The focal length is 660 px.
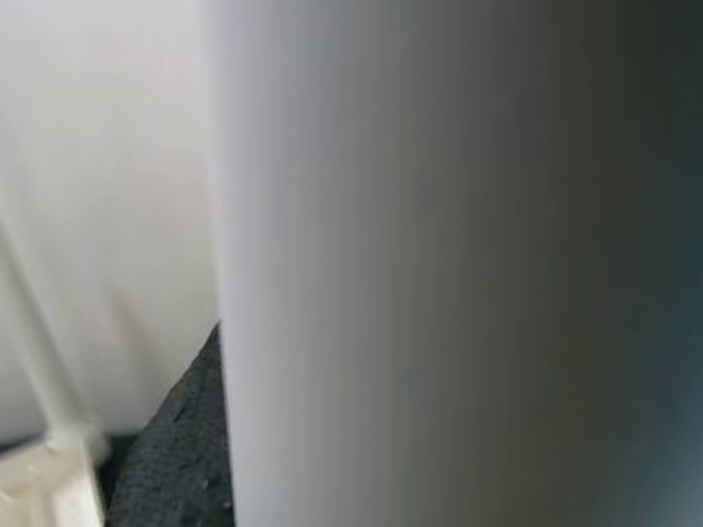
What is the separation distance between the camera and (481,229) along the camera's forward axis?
0.168ft

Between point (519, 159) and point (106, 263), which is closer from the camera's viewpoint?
point (519, 159)

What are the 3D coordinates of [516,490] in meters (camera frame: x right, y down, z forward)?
(0.015, 0.020, 0.058)

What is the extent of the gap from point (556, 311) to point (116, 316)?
64.8cm

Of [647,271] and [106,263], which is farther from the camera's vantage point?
[106,263]

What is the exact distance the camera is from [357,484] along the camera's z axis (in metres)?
0.061

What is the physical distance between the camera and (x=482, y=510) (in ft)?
0.195

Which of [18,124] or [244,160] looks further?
[18,124]

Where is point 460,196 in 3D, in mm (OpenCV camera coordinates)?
(9, -5, 51)

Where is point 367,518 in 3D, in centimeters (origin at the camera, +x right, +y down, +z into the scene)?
(0.1, 2.4, 6.2)

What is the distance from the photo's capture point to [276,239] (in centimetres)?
6.1

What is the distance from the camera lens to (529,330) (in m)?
0.053

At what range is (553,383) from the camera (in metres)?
0.055

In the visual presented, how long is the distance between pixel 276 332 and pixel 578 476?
1.18 inches

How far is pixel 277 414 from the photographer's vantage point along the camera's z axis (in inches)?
2.46

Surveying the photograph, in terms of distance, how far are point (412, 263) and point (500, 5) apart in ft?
0.068

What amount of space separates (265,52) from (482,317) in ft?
0.107

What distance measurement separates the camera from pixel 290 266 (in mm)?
60

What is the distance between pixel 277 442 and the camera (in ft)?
0.208

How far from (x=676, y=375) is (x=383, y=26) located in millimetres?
38
